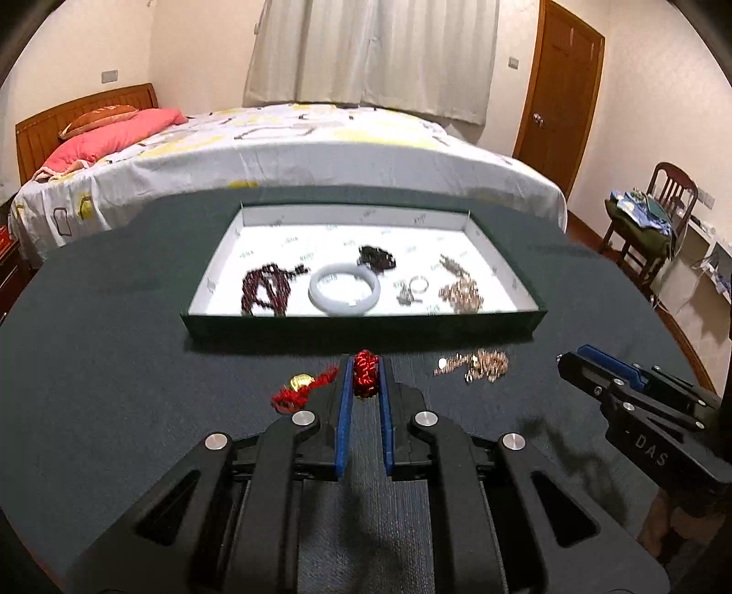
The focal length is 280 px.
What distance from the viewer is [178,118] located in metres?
1.077

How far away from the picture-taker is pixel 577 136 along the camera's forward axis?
168.0 cm

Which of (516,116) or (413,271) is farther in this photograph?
(516,116)

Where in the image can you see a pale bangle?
[344,295]

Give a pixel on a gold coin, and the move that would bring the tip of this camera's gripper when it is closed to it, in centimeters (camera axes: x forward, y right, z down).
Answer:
(301, 379), offset (6.1, -4.6, 2.5)

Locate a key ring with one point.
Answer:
(414,288)

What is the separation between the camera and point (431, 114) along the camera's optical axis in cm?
157.8

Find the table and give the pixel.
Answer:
[115, 366]

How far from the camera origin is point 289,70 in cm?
134.3

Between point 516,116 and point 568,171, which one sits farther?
point 568,171

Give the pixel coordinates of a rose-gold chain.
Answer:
(460, 293)

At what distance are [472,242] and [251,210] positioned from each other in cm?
30.5

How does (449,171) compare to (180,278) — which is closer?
(180,278)

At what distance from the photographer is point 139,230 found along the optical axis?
1.098 feet

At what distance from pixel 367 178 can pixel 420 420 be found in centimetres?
56.4

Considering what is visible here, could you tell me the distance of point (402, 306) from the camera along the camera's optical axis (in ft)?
0.870

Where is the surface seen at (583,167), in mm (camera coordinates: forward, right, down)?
(1861, 2050, -1206)

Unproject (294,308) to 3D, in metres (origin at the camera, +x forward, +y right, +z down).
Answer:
(0.248, -0.064, 0.012)

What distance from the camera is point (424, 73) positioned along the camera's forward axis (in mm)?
1387

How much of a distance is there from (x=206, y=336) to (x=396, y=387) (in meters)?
0.177

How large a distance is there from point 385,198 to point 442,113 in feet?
5.190

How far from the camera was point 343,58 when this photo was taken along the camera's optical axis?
1.308 meters

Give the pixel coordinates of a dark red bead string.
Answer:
(266, 290)
